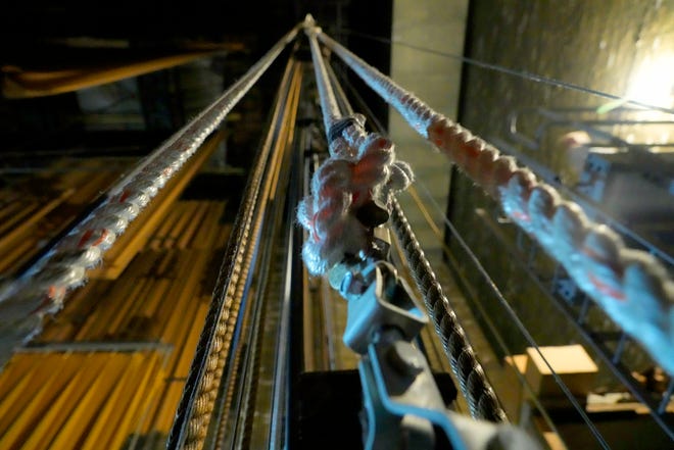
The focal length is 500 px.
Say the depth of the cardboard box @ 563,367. Around 2.79 meters
